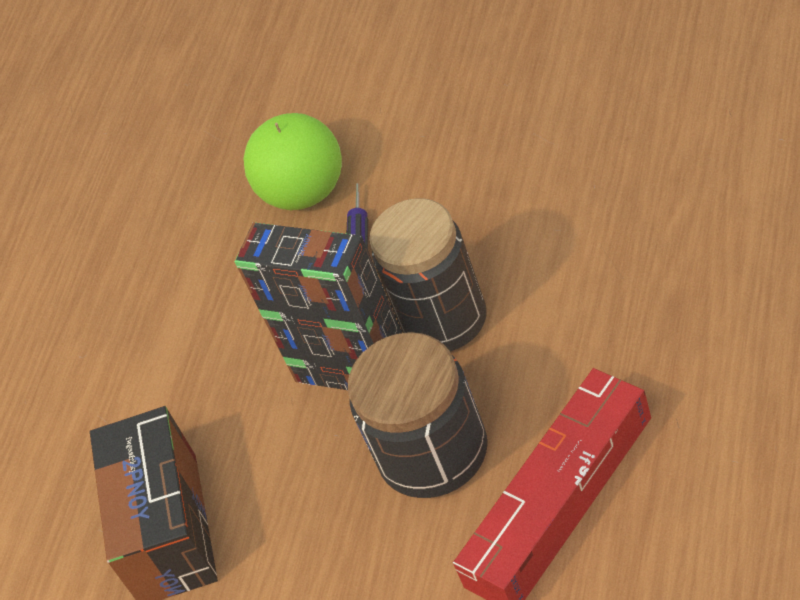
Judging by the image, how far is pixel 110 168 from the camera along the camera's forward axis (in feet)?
5.62

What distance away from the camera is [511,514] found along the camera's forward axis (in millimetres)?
1339

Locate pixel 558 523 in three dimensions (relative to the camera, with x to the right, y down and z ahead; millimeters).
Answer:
(114, 160, 1338)

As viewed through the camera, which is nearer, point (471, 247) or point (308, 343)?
point (308, 343)

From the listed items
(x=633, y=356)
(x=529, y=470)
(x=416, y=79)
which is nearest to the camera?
(x=529, y=470)

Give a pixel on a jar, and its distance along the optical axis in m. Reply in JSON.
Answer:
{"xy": [427, 272], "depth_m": 1.411}

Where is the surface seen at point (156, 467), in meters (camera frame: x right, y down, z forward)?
(-0.183, 0.126, 1.400)

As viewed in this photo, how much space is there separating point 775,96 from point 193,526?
23.90 inches

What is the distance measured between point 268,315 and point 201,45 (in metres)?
0.44

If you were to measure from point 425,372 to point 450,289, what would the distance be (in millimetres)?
102

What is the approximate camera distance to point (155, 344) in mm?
1571

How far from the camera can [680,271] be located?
1482 mm

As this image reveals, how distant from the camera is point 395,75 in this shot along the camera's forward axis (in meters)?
1.70

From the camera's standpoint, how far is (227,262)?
5.272 ft

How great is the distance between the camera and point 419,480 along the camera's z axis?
4.545 feet

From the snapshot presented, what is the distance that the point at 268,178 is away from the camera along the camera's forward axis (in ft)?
5.16

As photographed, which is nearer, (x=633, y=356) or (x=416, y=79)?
(x=633, y=356)

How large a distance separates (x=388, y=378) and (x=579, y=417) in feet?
0.48
